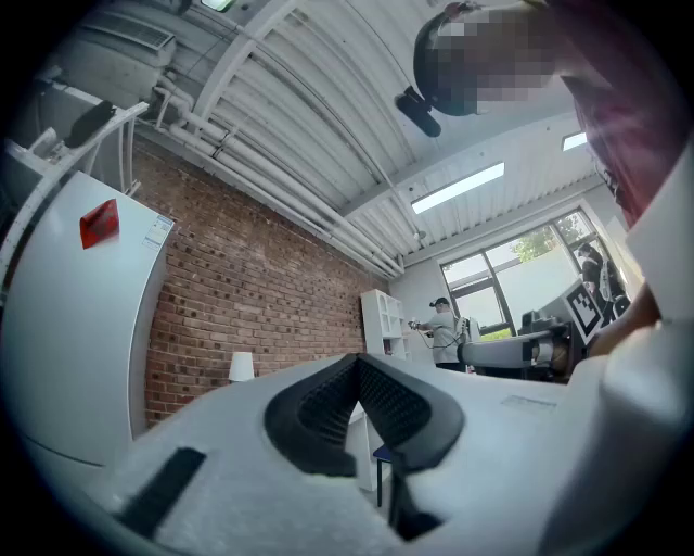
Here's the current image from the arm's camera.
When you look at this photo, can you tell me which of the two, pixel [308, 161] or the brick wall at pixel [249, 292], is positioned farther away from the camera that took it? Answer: pixel [308, 161]
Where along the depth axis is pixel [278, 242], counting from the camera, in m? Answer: 1.57 meters
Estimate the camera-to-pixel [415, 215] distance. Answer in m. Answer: 2.34 meters
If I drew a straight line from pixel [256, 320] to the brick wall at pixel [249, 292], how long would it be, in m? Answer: 0.23 meters
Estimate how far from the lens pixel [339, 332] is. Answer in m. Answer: 1.85 meters
